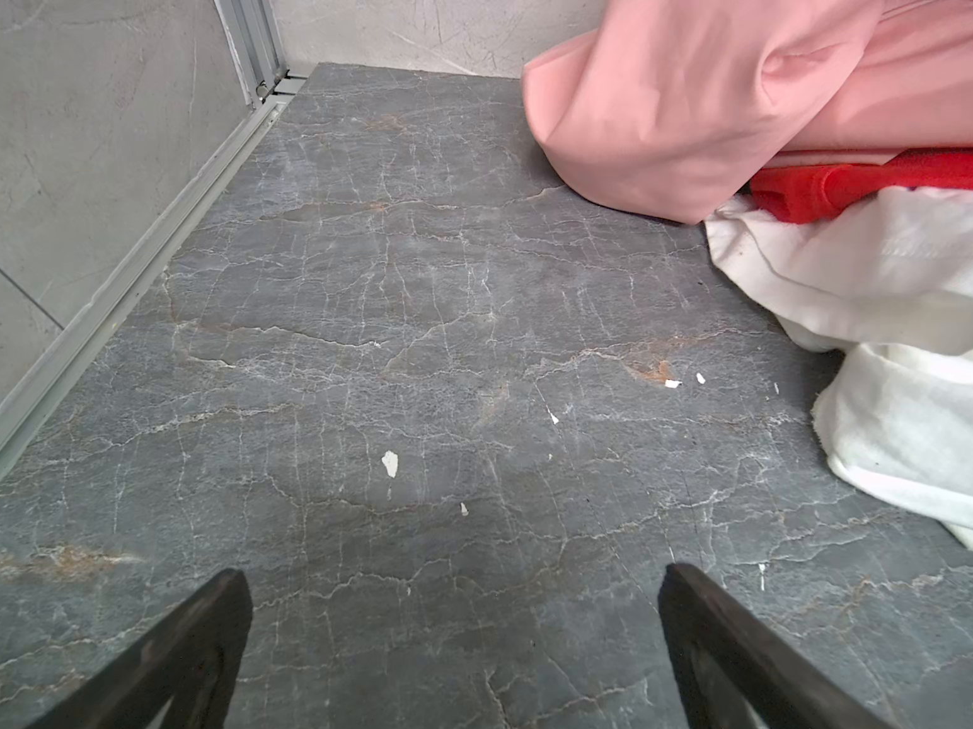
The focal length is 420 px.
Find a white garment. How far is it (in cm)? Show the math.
Pixel: (921, 284)
Edge pixels: (883, 189), (883, 499)
Span in pixels = 499 - 189 = 310 px
Actual span: about 11.3 cm
Distance = focal length * actual span / span in pixels = 420 * 11.3 / 310 = 15.3 cm
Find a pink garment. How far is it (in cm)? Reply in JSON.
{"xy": [668, 101], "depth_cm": 18.2}
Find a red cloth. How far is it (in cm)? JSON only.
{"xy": [807, 192], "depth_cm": 20.3}
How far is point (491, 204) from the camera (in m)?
0.263
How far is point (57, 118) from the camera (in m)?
0.246
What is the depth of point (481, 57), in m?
0.379
